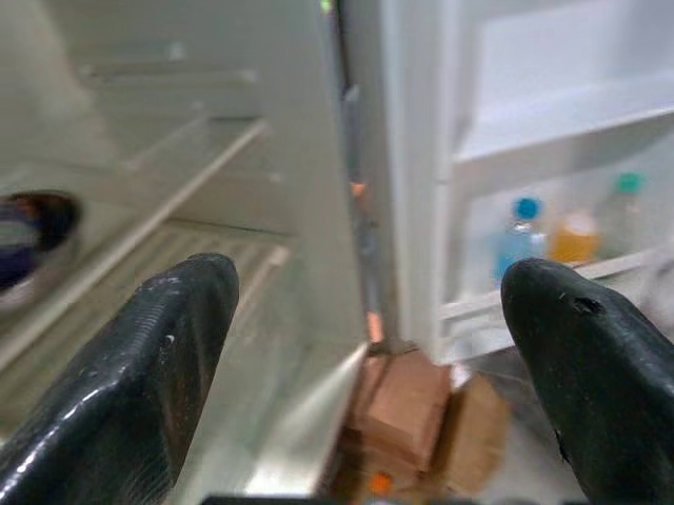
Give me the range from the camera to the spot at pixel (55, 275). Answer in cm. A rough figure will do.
29 cm
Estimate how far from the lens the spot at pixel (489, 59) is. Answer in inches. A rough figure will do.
17 in
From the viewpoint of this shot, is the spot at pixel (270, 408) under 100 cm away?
Yes
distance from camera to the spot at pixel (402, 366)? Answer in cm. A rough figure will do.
75 cm
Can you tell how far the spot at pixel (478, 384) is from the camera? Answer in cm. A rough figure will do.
84 cm
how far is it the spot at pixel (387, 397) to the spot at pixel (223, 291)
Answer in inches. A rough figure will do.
26 in
